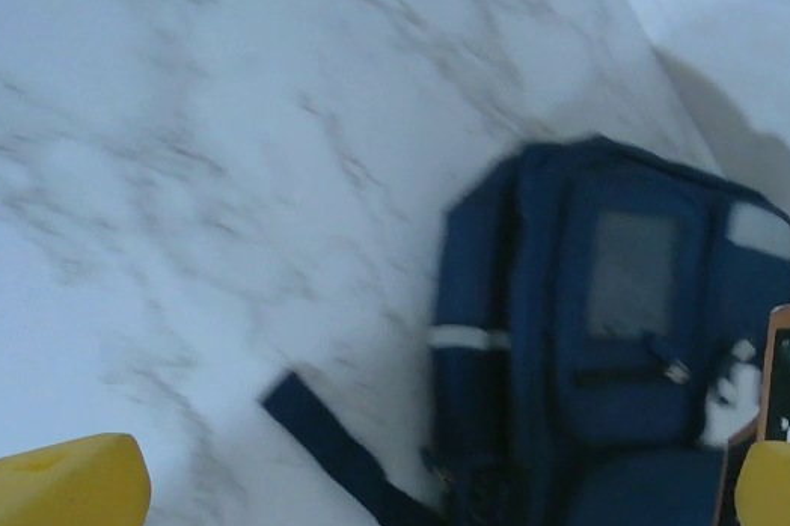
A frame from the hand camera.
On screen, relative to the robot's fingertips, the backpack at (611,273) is higher.
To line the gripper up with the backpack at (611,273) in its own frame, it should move 105 millimeters right and 104 millimeters down.
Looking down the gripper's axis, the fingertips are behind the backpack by 262 millimeters.
